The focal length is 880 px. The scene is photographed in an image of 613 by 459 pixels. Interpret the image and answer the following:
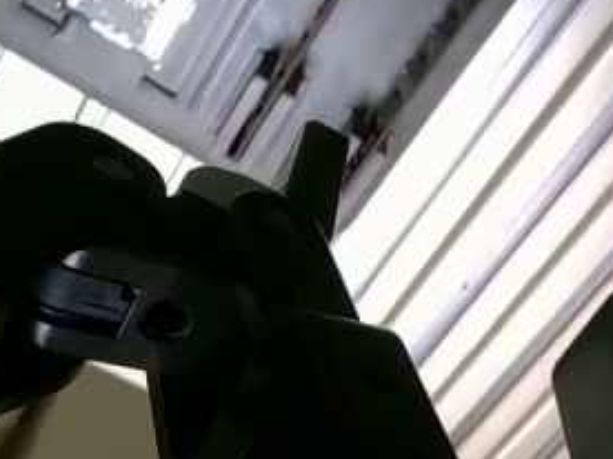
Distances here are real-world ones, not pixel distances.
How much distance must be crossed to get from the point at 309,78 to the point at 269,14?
0.082 ft

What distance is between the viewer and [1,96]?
334 millimetres

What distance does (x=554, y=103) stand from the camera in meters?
0.311

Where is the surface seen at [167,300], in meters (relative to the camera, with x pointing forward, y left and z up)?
(0.100, 0.015, -0.008)

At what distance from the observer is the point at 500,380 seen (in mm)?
370

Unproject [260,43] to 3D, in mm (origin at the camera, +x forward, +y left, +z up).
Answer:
(305, 14, 62)

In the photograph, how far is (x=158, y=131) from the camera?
1.070ft

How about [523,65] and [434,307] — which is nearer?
[523,65]

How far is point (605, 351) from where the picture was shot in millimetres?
141

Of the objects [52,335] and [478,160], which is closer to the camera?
[52,335]

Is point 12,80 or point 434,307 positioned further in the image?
point 434,307

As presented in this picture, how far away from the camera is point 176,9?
294mm

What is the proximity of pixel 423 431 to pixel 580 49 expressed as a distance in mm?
249

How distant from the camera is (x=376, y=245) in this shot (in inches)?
13.60

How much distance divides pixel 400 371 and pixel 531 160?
0.812 ft

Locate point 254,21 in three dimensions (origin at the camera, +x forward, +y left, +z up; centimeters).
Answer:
(30.3, 1.6, 6.9)

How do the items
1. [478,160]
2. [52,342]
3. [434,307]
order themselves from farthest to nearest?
[434,307] → [478,160] → [52,342]

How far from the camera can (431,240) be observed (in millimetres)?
342

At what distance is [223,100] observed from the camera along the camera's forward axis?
314 millimetres

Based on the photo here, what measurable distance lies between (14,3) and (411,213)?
15.4 centimetres

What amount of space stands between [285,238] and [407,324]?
0.842 feet

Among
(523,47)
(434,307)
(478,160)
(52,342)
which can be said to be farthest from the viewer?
(434,307)

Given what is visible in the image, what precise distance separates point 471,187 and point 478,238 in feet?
0.073
